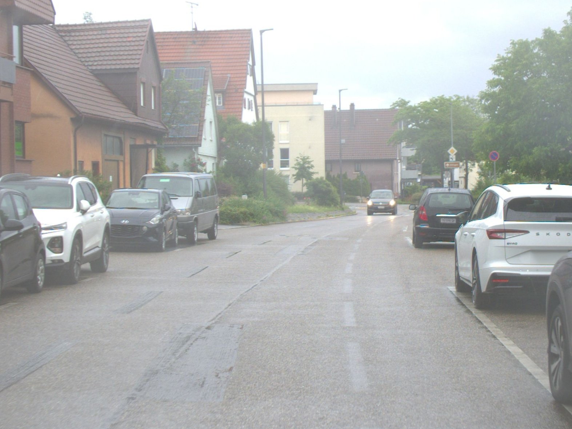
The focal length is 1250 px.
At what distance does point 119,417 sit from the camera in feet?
27.8

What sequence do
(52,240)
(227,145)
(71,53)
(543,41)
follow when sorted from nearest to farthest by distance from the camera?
1. (52,240)
2. (71,53)
3. (543,41)
4. (227,145)

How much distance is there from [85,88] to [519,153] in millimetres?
24875

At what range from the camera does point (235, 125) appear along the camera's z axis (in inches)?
3048

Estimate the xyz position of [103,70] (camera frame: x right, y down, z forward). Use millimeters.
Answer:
(-7796, -6130, 53250)

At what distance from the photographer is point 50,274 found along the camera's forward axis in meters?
17.6

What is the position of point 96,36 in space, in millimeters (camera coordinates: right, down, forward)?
(-8378, -7812, 55036)

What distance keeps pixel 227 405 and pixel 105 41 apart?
1853 inches

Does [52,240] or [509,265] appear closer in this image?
[509,265]

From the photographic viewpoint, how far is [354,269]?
24.5 m

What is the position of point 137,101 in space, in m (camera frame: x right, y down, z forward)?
(-6.37, -4.82, 53.25)

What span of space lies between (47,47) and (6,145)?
12.7m

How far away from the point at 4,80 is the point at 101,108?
32.7 ft

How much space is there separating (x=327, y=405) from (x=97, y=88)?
40.5m

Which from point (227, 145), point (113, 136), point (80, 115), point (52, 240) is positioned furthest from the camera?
point (227, 145)

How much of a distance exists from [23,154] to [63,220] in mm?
17988

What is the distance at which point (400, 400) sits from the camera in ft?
30.7

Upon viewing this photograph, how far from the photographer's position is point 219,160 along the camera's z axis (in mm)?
72612

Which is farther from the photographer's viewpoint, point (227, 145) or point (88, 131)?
point (227, 145)

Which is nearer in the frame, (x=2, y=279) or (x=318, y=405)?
(x=318, y=405)

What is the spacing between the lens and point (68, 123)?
140ft

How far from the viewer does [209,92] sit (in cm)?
6077

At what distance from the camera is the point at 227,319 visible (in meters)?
14.6
